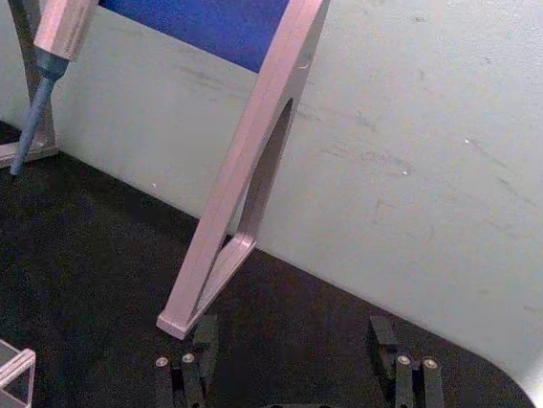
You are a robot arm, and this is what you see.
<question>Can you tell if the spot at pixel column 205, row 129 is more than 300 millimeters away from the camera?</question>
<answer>Yes.</answer>
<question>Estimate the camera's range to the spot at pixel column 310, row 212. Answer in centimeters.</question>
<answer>It's 42.2 centimeters away.</answer>
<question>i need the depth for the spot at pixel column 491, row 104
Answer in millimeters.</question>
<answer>Close to 338 millimeters.</answer>
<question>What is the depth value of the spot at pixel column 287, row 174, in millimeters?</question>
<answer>Around 415 millimeters.</answer>
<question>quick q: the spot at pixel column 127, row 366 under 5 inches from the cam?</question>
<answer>No.</answer>
